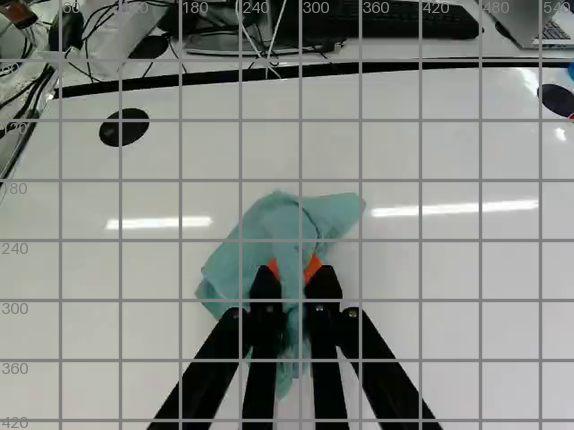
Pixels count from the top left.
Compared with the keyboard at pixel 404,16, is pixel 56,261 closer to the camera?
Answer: Yep
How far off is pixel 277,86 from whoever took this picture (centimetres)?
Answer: 41.3 cm
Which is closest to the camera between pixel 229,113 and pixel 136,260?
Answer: Pixel 136,260
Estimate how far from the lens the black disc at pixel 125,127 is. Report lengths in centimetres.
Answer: 38.5 cm
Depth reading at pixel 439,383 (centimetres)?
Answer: 23.8 cm
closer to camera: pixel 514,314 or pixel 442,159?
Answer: Pixel 514,314
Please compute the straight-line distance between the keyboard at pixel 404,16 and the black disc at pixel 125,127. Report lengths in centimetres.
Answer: 60.0 cm
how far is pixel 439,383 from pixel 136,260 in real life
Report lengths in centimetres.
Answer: 40.9 cm
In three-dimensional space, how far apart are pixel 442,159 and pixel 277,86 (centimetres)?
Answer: 32.5 cm
